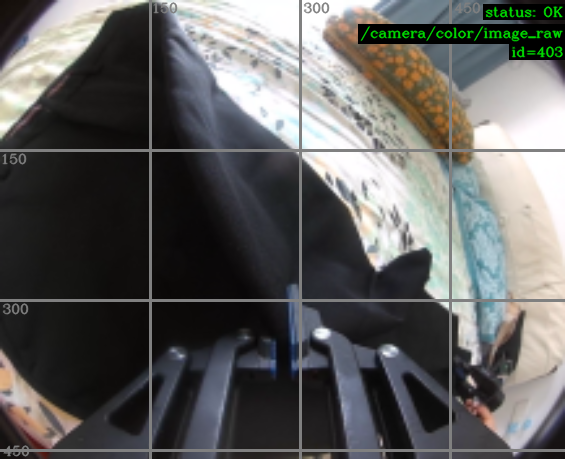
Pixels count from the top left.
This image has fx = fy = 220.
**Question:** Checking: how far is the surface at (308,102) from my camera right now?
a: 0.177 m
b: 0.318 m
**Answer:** b

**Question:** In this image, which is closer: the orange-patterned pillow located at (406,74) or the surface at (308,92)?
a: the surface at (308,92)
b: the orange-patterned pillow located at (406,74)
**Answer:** a

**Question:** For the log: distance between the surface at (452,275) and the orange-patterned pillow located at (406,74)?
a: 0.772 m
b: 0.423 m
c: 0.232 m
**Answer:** a

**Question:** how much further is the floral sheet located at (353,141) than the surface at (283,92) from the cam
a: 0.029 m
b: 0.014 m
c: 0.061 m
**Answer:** c

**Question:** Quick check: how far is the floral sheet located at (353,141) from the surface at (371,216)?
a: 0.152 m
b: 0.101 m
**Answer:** a

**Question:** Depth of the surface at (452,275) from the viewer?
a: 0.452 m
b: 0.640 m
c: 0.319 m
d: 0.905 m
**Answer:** a

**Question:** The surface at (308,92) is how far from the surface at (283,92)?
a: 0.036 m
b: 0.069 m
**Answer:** b

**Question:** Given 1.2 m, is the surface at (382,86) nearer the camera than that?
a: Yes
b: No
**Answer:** a

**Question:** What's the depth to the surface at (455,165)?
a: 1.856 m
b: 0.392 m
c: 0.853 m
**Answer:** c

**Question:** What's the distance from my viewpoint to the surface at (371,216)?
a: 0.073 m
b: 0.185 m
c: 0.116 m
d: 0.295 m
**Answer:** d

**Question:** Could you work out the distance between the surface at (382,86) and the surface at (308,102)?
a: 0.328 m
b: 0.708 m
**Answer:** b

